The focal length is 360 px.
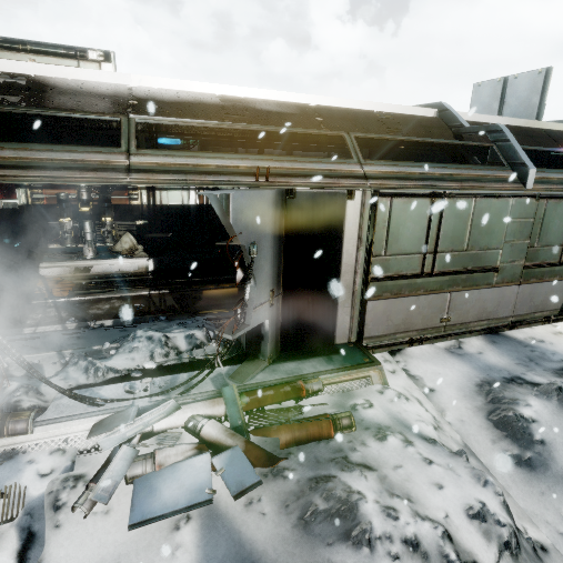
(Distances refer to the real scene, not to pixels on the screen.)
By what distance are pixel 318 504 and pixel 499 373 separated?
13.8ft

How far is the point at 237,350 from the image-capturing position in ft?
19.7

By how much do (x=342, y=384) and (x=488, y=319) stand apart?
12.4 feet

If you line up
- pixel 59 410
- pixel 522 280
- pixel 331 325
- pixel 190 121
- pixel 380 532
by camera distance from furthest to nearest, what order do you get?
1. pixel 522 280
2. pixel 331 325
3. pixel 190 121
4. pixel 59 410
5. pixel 380 532

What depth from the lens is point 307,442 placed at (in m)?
4.38

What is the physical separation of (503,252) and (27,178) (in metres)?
7.77

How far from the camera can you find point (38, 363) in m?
5.50

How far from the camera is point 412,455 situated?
13.4ft

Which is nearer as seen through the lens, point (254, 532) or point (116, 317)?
point (254, 532)

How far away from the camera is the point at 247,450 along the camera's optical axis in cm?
409

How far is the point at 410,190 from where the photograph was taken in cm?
568

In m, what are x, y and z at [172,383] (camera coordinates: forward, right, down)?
(5.14, -1.52, 1.42)

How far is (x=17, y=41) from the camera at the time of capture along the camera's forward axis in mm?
7808

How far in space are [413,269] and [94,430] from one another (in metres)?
5.22

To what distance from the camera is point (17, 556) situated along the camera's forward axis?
333 cm

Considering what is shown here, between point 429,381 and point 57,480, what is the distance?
17.1 feet

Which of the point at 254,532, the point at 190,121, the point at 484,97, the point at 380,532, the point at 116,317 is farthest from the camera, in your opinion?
the point at 484,97

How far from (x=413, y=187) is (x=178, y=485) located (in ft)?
17.8

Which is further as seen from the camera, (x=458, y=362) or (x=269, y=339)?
(x=458, y=362)

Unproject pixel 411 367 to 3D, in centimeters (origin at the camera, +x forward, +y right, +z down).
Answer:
(623, 227, 146)

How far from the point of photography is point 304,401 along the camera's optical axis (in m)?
5.23

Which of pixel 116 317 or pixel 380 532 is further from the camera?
pixel 116 317

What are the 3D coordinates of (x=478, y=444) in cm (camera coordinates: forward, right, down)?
(496, 270, 222)
